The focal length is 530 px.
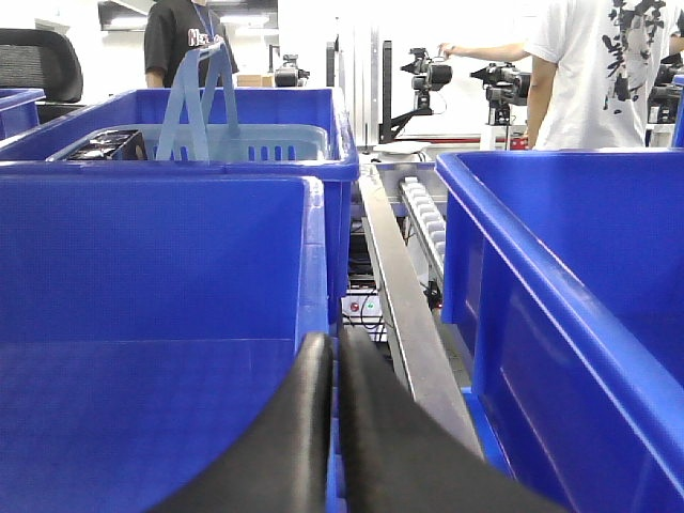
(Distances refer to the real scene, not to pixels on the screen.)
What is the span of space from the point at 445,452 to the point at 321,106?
2.801 ft

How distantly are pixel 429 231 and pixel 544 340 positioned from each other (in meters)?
0.487

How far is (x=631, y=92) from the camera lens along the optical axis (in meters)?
1.490

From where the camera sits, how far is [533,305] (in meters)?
0.310

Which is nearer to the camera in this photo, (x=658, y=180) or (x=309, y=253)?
(x=309, y=253)

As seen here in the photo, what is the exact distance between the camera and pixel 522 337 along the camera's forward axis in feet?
1.085

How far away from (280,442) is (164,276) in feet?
1.341

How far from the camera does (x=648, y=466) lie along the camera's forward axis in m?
0.210

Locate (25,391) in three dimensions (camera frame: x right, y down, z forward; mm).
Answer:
(-240, 125, 422)

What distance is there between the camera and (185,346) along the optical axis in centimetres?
47.2

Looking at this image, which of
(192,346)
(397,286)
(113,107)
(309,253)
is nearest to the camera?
(309,253)

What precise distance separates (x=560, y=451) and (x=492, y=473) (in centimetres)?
25.9

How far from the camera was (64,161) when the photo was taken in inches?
17.43

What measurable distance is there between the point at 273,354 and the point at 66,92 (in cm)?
85.8

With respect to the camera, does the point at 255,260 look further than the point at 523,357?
Yes

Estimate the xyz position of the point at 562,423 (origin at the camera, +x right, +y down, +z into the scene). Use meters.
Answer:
(0.125, 0.102, 0.284)

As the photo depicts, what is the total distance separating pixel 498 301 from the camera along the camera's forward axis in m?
0.362

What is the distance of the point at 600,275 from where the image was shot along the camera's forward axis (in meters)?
0.515

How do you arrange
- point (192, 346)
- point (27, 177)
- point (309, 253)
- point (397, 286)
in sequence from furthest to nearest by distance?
point (397, 286) → point (192, 346) → point (27, 177) → point (309, 253)

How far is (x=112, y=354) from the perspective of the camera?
1.517 feet

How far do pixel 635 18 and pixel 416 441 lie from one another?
168.8 centimetres

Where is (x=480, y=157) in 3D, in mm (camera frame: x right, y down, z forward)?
(134, -67, 466)

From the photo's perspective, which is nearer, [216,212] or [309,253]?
[309,253]
